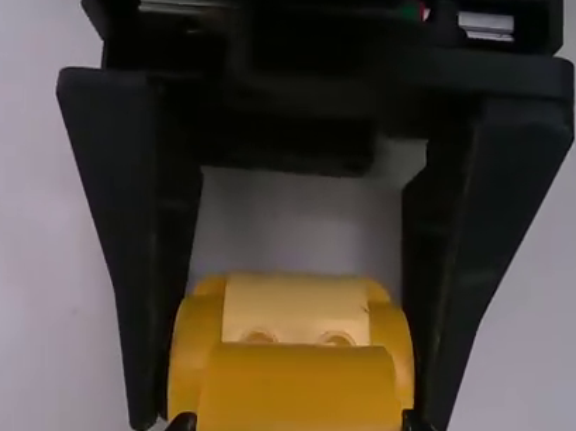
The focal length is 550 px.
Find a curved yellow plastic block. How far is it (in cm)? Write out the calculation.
Position in the image: (296, 423)
Endpoints: (196, 426), (403, 426)
Apparent span = 403 - 196 = 207 px
Actual span ≈ 3.3 cm
Depth = focal length × actual span / apparent span = 550 × 3.3 / 207 = 8.8 cm
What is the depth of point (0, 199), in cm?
17.0
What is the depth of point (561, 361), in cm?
15.9
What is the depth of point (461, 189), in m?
0.11
